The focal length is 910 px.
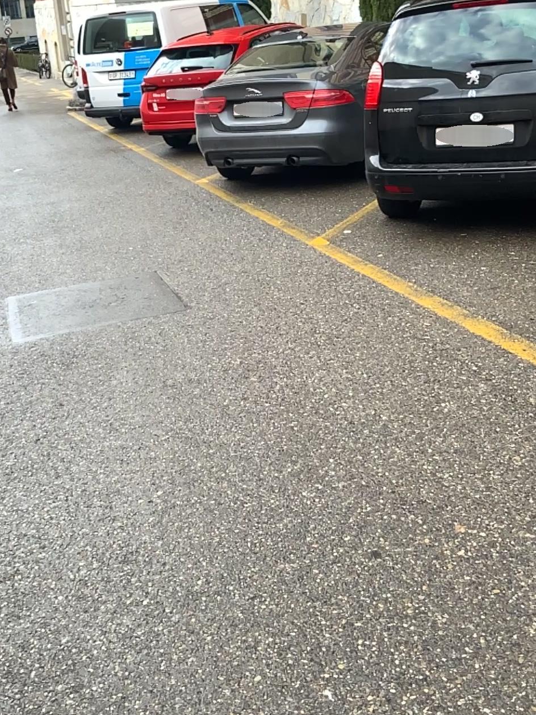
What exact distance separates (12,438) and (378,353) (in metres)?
1.68

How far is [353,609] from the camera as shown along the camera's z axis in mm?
2516

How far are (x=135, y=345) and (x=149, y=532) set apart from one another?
1.85m

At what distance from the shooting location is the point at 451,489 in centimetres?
305

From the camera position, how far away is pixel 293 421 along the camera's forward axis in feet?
12.0

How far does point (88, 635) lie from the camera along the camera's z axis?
2.52m

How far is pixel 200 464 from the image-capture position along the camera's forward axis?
341 centimetres

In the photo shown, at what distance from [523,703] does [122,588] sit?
3.85ft

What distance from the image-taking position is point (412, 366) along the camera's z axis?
4059 mm

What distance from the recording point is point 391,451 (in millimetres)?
3347

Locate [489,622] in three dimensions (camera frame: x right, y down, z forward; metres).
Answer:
(0.58, 0.69, 2.41)

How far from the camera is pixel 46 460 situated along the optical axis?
3.56 meters

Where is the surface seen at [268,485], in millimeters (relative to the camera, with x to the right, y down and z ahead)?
(0, 450, 3205)

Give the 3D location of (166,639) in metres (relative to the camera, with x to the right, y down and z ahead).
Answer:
(-0.27, 0.75, 2.47)

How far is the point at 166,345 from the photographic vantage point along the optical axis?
4651 mm
